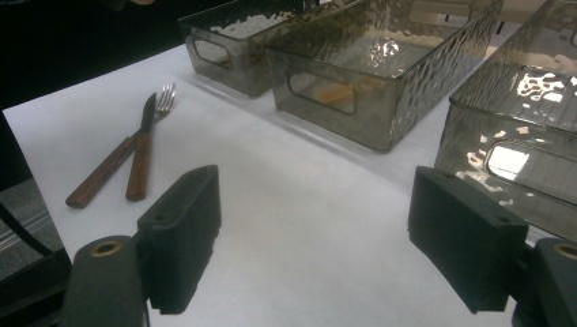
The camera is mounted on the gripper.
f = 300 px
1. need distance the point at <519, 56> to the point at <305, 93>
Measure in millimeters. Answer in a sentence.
The distance is about 228mm.
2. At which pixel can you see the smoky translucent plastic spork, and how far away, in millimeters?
I can't answer that: there isn't a smoky translucent plastic spork in the photo.
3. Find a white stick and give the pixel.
No white stick in view, so I can't say.
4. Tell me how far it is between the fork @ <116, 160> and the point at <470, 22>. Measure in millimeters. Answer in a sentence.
The distance is about 388mm.
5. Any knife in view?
Yes
